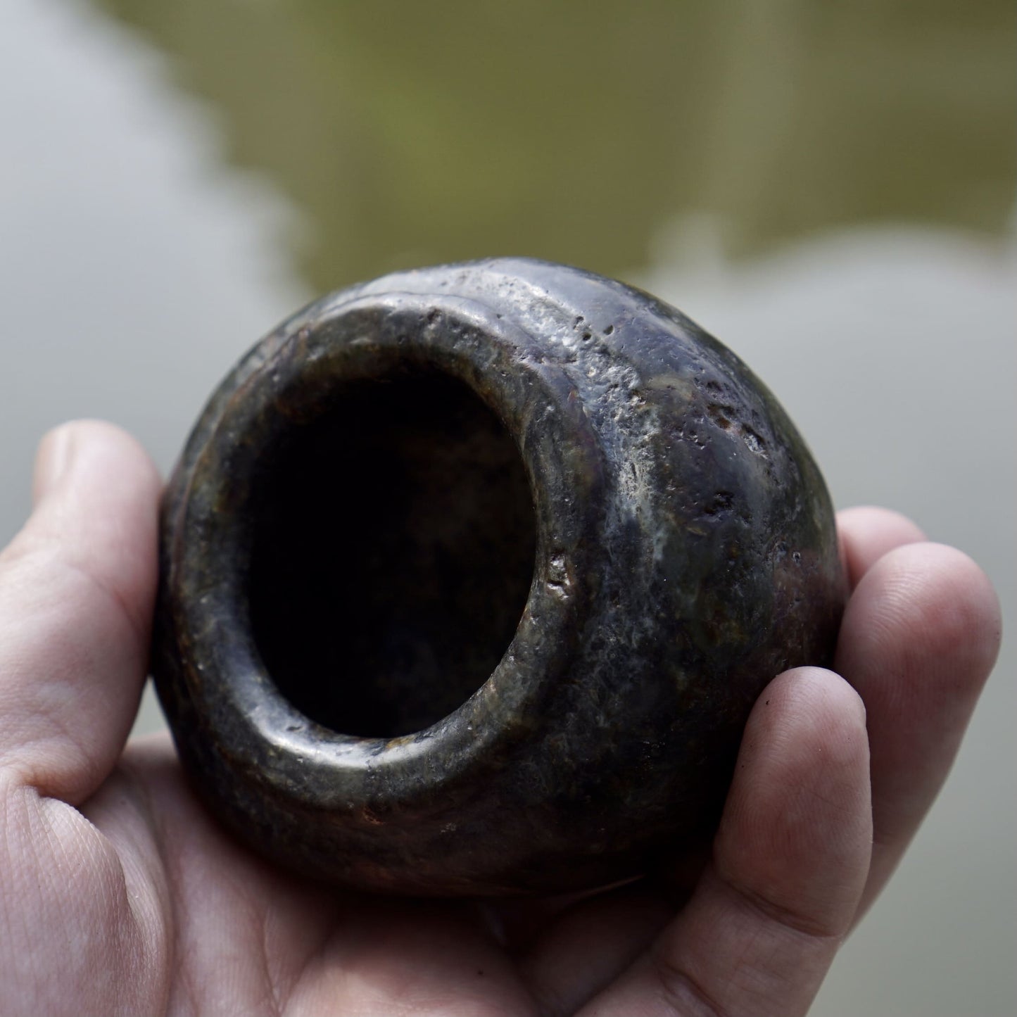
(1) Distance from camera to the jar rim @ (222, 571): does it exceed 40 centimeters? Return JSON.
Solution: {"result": false}
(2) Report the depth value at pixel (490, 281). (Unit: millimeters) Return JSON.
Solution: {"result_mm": 195}
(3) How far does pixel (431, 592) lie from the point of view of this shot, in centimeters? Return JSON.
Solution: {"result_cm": 23.0}
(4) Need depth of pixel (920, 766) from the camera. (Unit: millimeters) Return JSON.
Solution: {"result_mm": 207}
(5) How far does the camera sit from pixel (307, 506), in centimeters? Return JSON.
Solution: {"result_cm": 22.1}
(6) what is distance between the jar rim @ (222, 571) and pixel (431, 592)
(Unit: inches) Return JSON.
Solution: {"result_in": 1.3}
